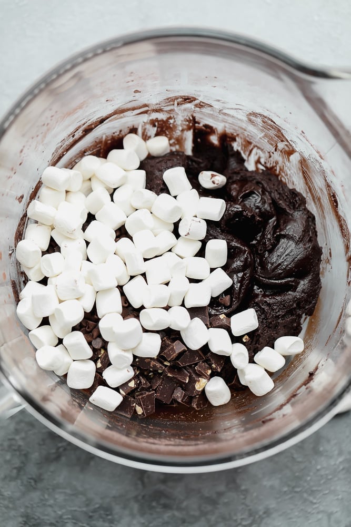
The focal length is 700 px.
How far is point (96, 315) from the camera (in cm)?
33.0
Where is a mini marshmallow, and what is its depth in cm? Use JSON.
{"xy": [50, 357], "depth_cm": 31.9}
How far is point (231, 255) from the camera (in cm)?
33.7
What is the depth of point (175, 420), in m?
0.34
